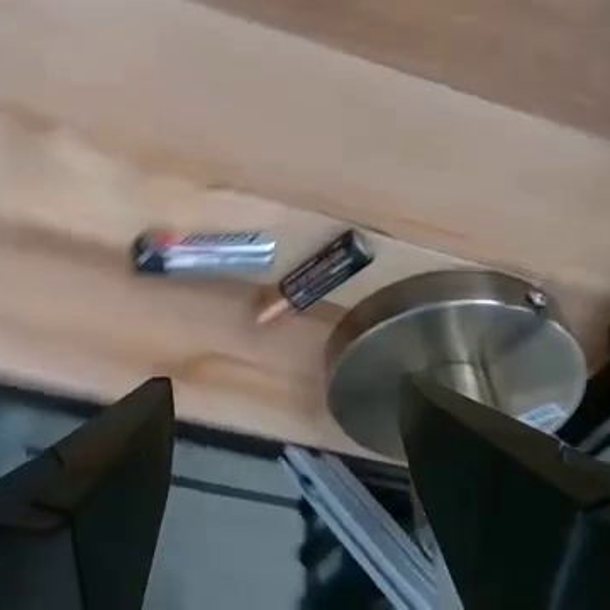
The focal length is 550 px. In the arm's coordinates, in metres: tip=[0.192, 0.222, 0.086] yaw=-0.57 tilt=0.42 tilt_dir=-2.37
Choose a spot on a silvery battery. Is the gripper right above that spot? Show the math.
Silvery battery: at (204, 253)
Going straight down, the gripper lands at: (308, 150)
Gap right in the picture: about -0.035 m
Gap up in the picture: about -0.037 m
Picture right, in the arm's axes = (cos(yaw), sin(yaw)) = (cos(-0.57), sin(-0.57)) = (0.842, -0.540)
Picture up, in the arm's axes = (-sin(yaw), cos(yaw)) = (0.540, 0.842)
Move = gap right * picture right + gap up * picture up = -0.035 * (0.842, -0.540) + (-0.037) * (0.540, 0.842) = (-0.049, -0.012) m
Target = tip + move = (0.192, 0.222) + (-0.049, -0.012) = (0.143, 0.210) m
Length of the move = sqrt((-0.049)^2 + (-0.012)^2) = 0.050 m
Lined up (within 0.02 m)? 0.050 >= 0.02, so no
